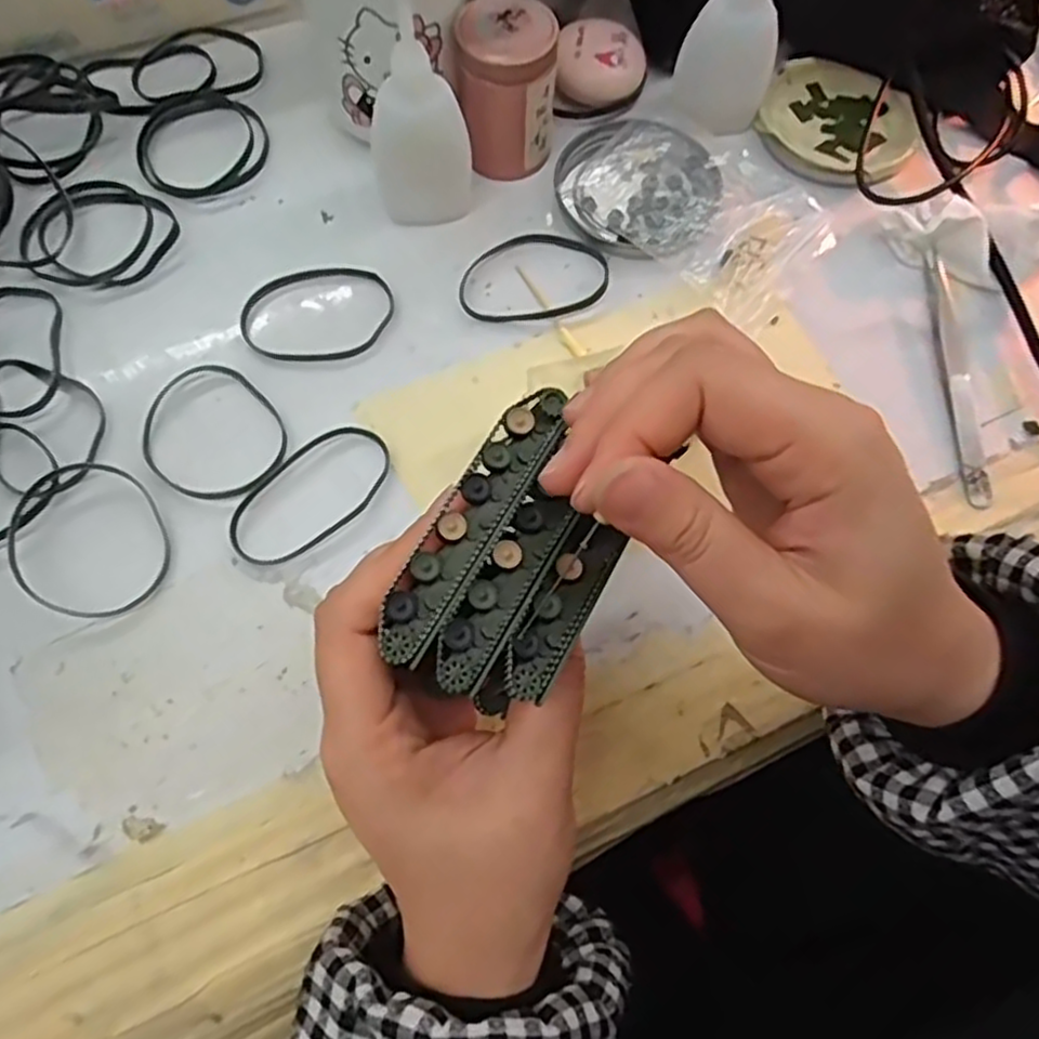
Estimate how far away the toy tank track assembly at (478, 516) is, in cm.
21.6
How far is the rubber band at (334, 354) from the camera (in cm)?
35.0
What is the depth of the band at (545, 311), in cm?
35.9
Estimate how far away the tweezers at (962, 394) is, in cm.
34.1
